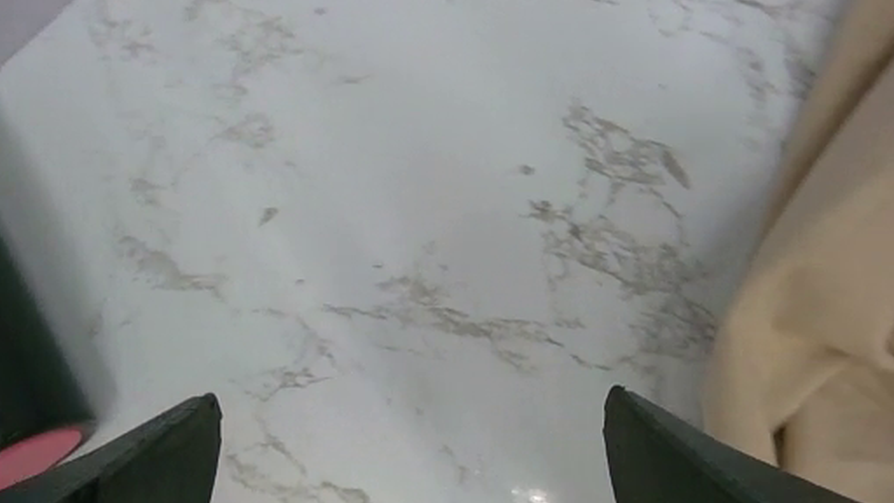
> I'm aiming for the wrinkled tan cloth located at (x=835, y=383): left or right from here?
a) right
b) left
a)
